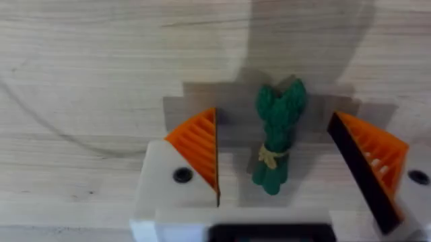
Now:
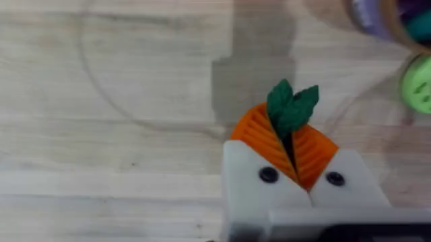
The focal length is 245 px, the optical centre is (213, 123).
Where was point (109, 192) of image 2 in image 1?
[59, 219]
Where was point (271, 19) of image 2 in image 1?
out of view
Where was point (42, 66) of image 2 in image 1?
out of view
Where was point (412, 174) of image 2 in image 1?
out of view
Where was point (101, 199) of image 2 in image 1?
[49, 227]
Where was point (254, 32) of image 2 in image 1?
out of view
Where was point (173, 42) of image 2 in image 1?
out of view
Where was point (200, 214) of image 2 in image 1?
out of view
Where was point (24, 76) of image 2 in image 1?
out of view
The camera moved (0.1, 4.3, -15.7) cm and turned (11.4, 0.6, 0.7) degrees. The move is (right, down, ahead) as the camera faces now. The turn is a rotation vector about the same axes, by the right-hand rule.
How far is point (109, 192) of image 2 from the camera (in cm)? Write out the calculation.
Same point in image 1: (59, 219)
Lens distortion: small
Without the rotation = (59, 219) rotated by (-11.4, -0.6, -0.7) degrees = (40, 284)
Disparity in y = 284 − 192 = 92 px
Pixels from centre = 284 − 123 = 161 px
Depth = (focal length × move down − pixels from centre × move ahead) / disparity = (245 × 4.3 − 161 × (-15.7)) / 92 = (1053.5 − (-2527.7)) / 92 = 3581.2 / 92 = 38.9 cm
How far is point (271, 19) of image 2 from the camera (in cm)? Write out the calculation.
Same point in image 1: out of view, so can't triangulate
Depth by eye ≈ 30.8 cm
